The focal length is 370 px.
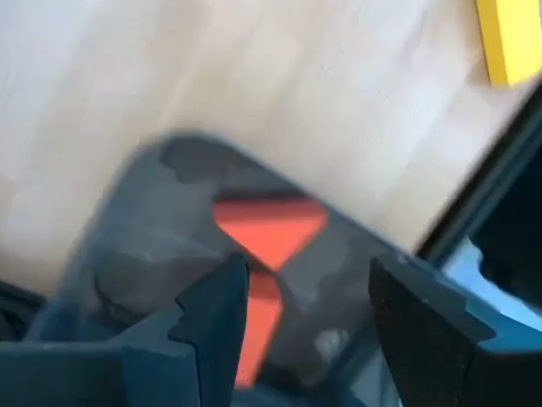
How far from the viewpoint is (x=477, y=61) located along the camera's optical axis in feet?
0.748

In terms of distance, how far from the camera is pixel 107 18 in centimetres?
17.2

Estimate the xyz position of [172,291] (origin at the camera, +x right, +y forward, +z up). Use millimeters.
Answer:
(-63, 231, -56)

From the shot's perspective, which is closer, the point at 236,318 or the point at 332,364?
the point at 236,318

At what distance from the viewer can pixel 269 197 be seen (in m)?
0.224

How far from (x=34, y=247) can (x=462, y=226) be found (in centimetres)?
27.6

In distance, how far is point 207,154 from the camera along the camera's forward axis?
0.208 meters

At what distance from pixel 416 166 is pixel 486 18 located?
93 mm

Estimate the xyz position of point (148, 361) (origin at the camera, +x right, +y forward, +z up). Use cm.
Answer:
(-1.4, 4.2, -1.8)

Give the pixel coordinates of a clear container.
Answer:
(130, 226)

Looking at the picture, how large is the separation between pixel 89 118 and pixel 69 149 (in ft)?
0.066

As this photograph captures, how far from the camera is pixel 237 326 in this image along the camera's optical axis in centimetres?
8.7

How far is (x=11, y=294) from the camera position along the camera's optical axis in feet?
0.666

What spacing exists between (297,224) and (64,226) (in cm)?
12.9

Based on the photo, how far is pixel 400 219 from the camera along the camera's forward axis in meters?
0.258

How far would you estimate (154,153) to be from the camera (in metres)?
0.200

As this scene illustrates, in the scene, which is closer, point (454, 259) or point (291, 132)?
point (291, 132)

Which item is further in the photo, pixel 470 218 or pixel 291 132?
pixel 470 218

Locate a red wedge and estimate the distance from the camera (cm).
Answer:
[271,226], 19.4 cm
